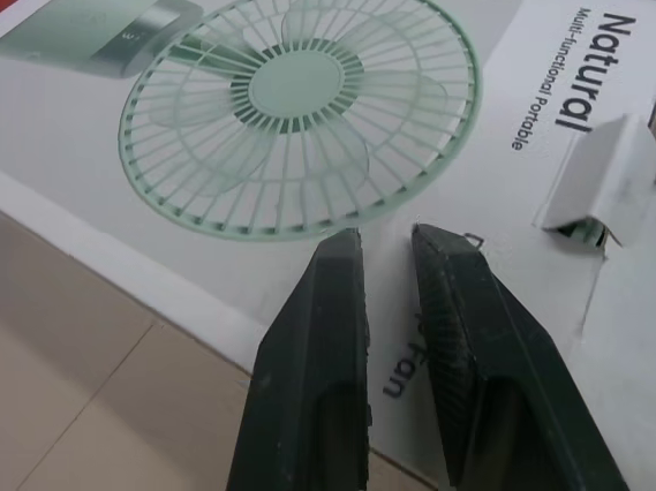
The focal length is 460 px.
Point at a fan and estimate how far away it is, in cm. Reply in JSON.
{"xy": [314, 102], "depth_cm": 13.1}
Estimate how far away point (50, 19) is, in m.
0.174
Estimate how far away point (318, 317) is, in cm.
6.7
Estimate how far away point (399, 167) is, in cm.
11.5
